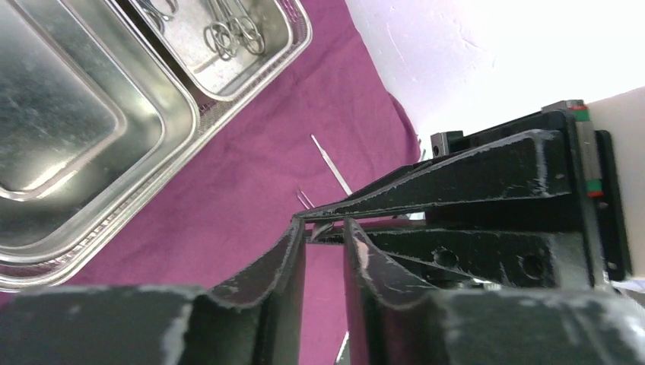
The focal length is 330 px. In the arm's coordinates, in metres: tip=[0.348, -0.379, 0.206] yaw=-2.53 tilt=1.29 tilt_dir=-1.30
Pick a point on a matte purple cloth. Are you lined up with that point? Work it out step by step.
Matte purple cloth: pixel (216, 217)
Going straight down, the gripper lands at: (150, 244)
Error right in the picture ≈ 0.058 m
Error up in the picture ≈ 0.030 m
Picture right, in the arm's axes = (cos(yaw), sin(yaw)) = (cos(-2.53), sin(-2.53)) = (-0.819, -0.574)
Picture up, in the arm's axes = (-sin(yaw), cos(yaw)) = (0.574, -0.819)
Move = error right * picture right + error up * picture up = 0.058 * (-0.819, -0.574) + 0.030 * (0.574, -0.819) = (-0.030, -0.058) m
Goal = tip + move = (0.348, -0.379) + (-0.030, -0.058) = (0.318, -0.437) m
Length of the move = sqrt((-0.030)^2 + (-0.058)^2) = 0.065 m
Lined up (within 0.02 m)? 0.065 >= 0.02, so no
